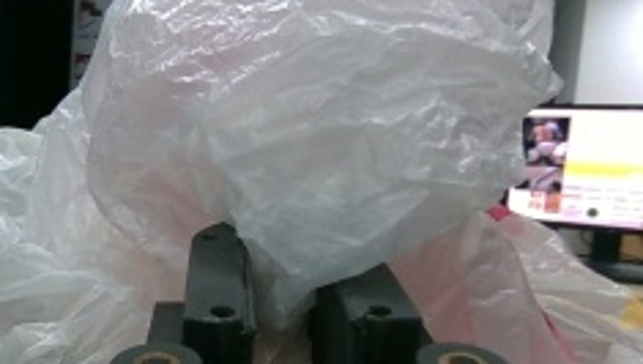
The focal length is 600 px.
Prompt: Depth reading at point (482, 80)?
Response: Approx. 12cm.

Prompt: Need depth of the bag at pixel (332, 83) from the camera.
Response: Approx. 11cm.

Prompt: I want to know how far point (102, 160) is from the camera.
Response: Approx. 14cm.

